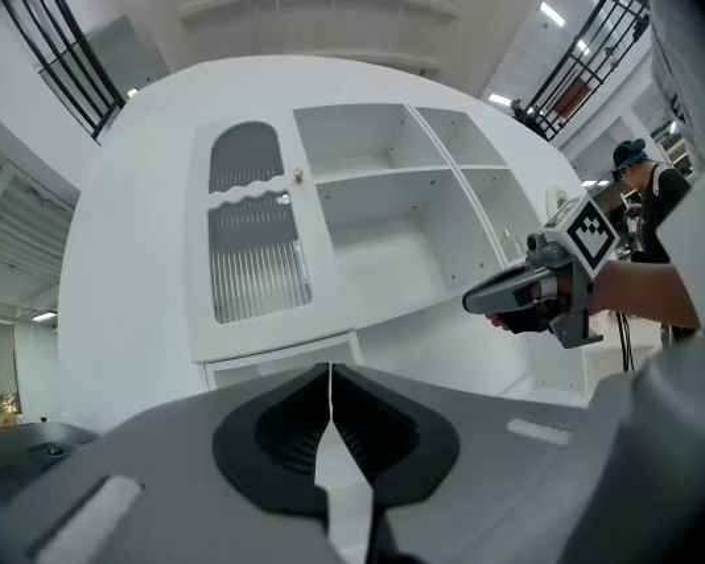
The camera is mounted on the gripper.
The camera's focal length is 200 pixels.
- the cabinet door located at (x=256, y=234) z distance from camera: 0.344 meters
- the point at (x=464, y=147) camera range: 0.677 meters
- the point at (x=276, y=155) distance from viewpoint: 0.386 meters
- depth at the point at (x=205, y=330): 0.286 meters
